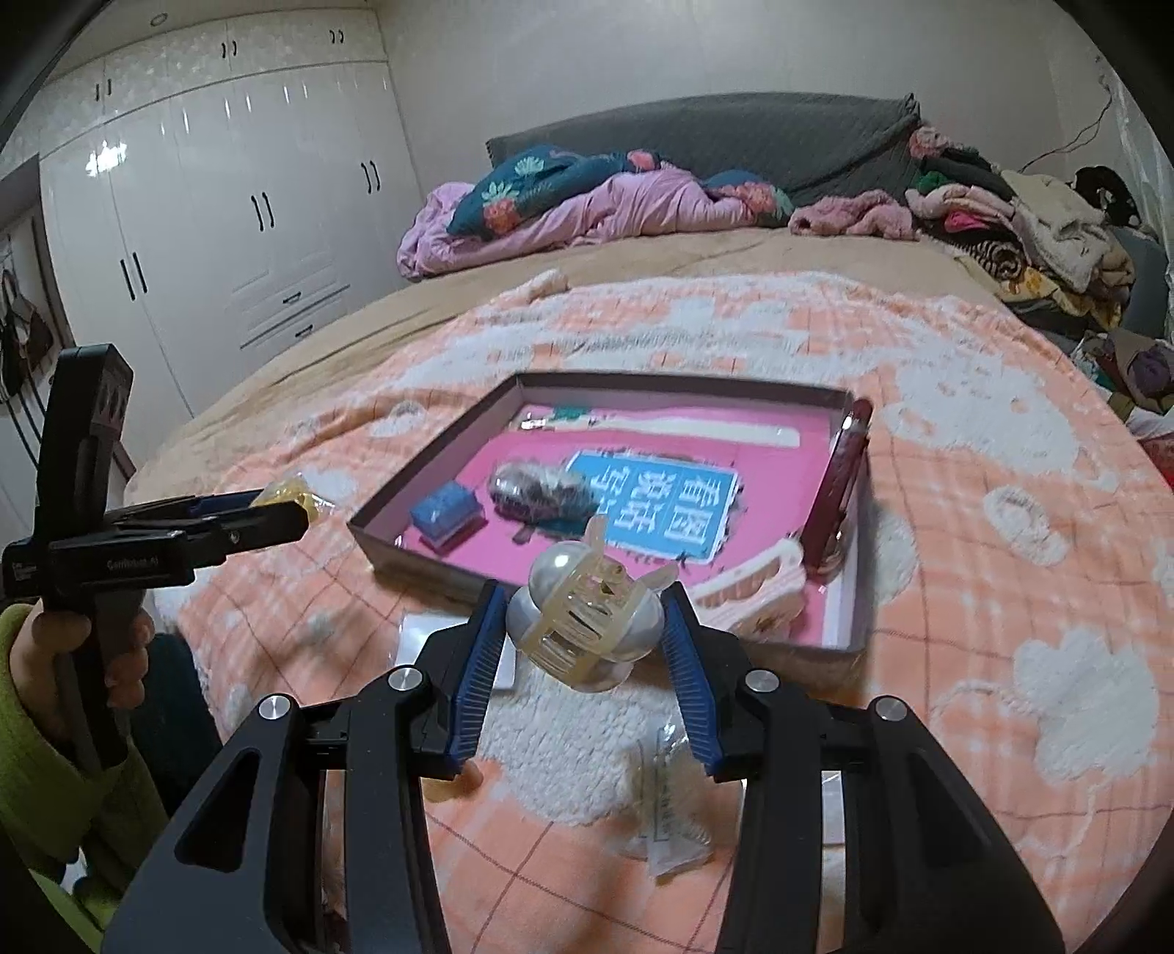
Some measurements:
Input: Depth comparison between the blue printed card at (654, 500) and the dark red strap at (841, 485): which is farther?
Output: The blue printed card
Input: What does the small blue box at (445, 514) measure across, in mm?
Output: ~44 millimeters
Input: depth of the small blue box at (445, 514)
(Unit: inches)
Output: ~11.2 inches
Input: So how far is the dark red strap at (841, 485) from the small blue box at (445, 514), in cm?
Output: ~23.8 centimeters
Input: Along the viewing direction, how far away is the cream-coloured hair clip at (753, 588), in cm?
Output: ~19.2 centimeters
